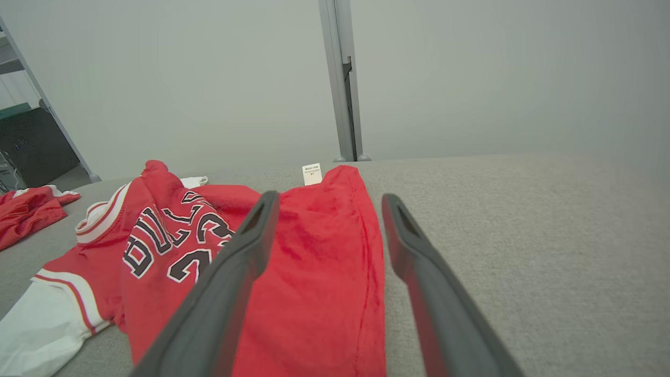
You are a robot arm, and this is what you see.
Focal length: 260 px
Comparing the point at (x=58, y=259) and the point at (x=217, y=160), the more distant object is the point at (x=217, y=160).
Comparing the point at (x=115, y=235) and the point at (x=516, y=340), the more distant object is the point at (x=115, y=235).
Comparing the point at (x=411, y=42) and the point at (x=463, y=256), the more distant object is the point at (x=411, y=42).
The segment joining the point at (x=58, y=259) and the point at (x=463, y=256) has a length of 17.9 in.
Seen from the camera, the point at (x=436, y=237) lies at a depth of 10.0 in.
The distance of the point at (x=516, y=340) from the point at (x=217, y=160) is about 33.7 in.
